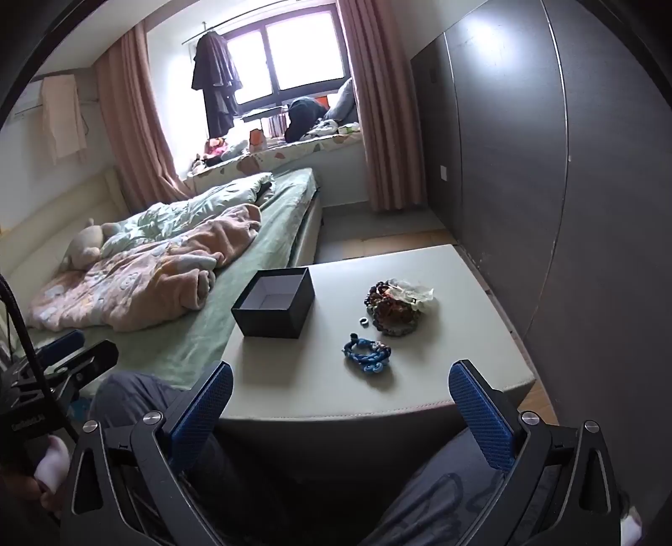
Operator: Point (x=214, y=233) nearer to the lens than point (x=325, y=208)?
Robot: yes
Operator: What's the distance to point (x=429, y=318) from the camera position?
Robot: Its depth is about 14.3 in.
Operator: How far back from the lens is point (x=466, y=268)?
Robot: I'd estimate 17.2 in.
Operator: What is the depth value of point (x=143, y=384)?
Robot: Approximately 9.5 in.
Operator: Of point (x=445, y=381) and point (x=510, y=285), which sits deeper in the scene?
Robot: I'd go with point (x=510, y=285).
